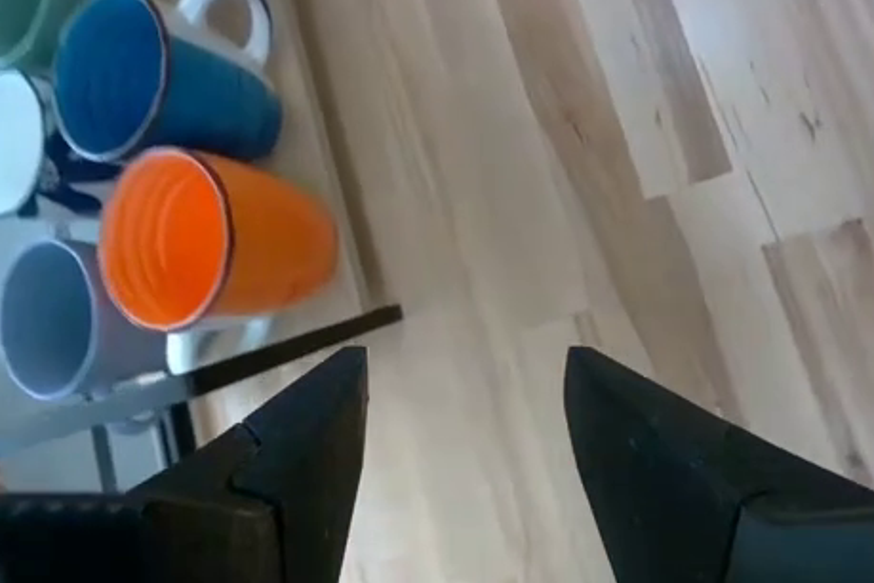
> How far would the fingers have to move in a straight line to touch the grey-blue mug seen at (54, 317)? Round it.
Approx. 0.33 m
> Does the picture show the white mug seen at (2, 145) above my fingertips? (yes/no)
Yes
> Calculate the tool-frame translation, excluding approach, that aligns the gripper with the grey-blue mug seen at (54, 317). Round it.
Left 0.22 m / down 0.09 m
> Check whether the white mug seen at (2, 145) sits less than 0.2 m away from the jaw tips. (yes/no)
No
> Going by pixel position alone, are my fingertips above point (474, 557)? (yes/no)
Yes
